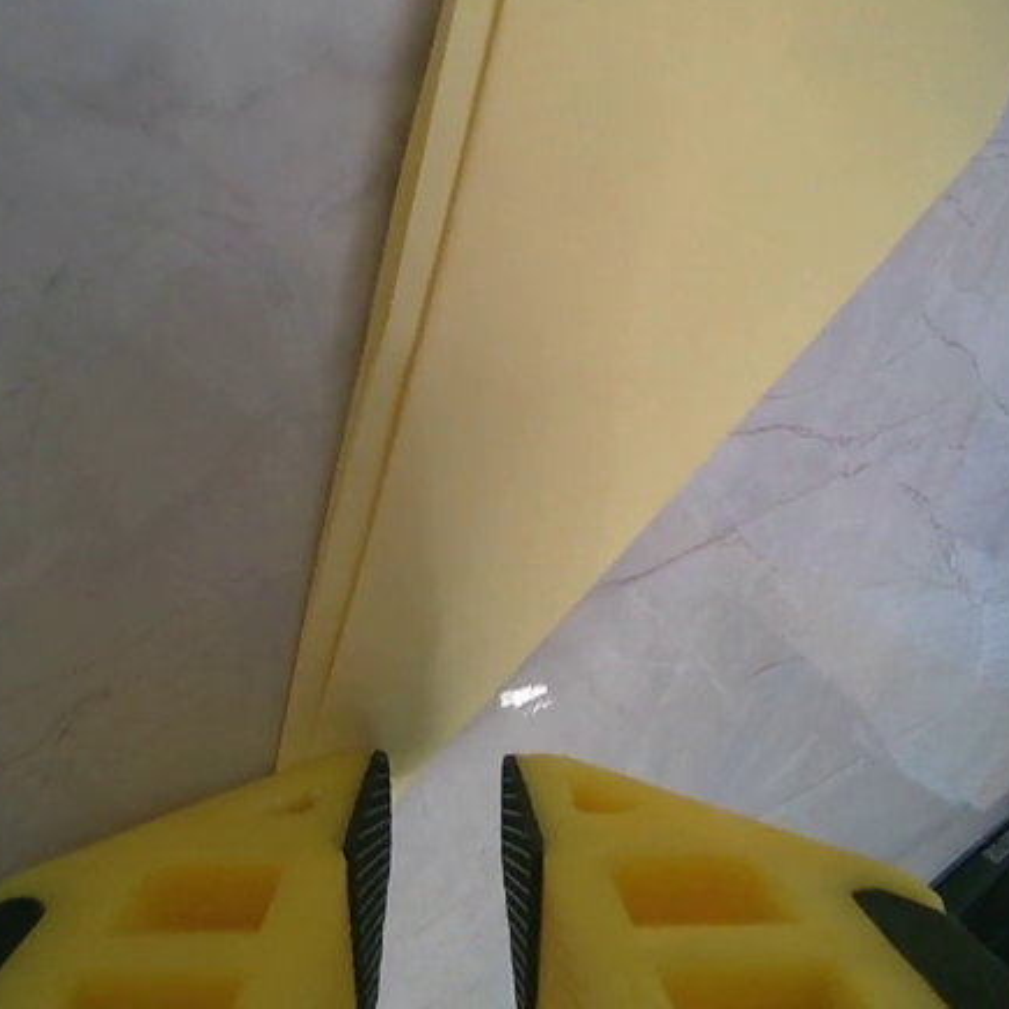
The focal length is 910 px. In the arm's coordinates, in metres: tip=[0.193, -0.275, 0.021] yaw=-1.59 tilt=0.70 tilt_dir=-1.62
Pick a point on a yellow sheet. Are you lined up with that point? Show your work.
Yellow sheet: pixel (697, 103)
Going straight down, the gripper lands at: (406, 767)
Error right in the picture ≈ 0.035 m
Error up in the picture ≈ 0.064 m
Picture right, in the arm's axes = (cos(yaw), sin(yaw)) = (cos(-1.59), sin(-1.59)) = (-0.019, -1.000)
Picture up, in the arm's axes = (-sin(yaw), cos(yaw)) = (1.000, -0.019)
Move = error right · picture right + error up · picture up = 0.035 · (-0.019, -1.000) + 0.064 · (1.000, -0.019) = (0.063, -0.036) m
Target = tip + move = (0.193, -0.275) + (0.063, -0.036) = (0.256, -0.311) m
Length of the move = √(0.063² + (-0.036)²) = 0.073 m
Lined up (within 0.02 m)? 0.073 ≥ 0.02, so no
